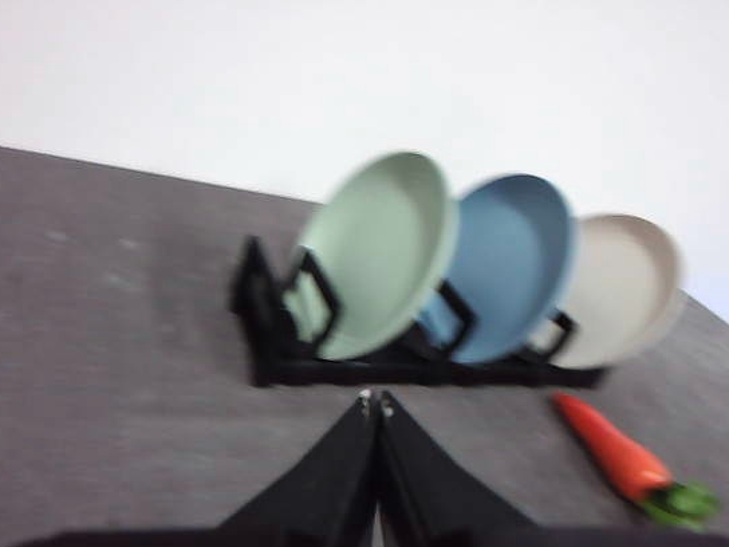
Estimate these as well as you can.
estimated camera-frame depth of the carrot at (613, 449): 53.4 cm.
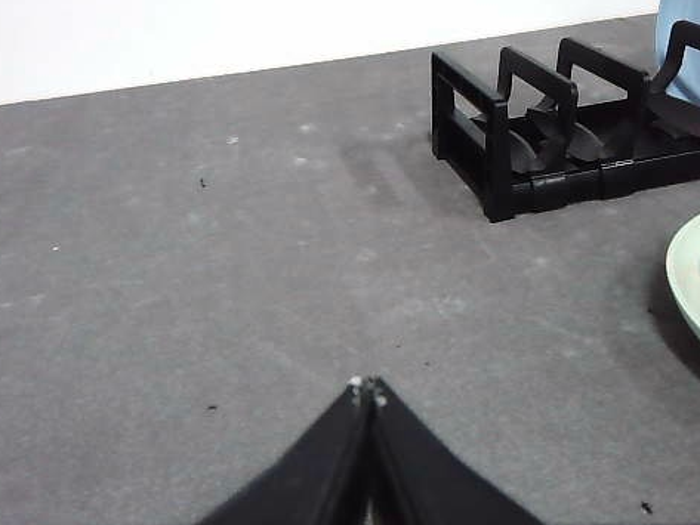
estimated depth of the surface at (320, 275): 38.8 cm.
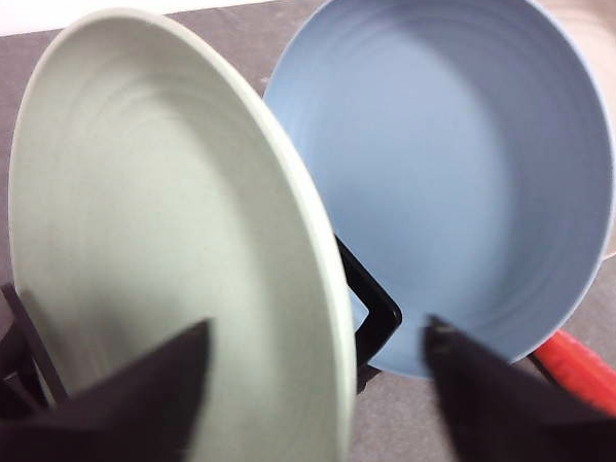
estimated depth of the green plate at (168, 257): 18.9 cm.
